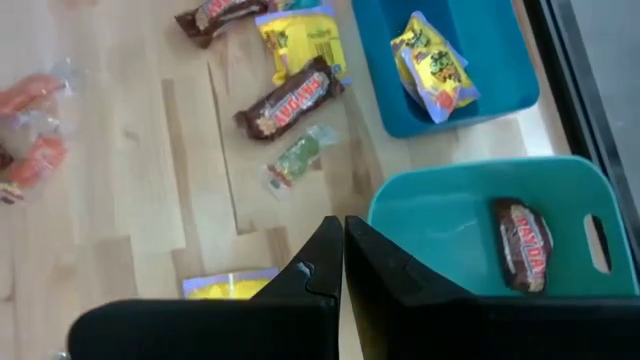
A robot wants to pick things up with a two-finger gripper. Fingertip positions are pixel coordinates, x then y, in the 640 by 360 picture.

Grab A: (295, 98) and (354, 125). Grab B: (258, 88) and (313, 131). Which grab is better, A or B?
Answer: B

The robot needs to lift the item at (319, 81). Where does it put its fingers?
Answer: [[266, 89], [327, 115]]

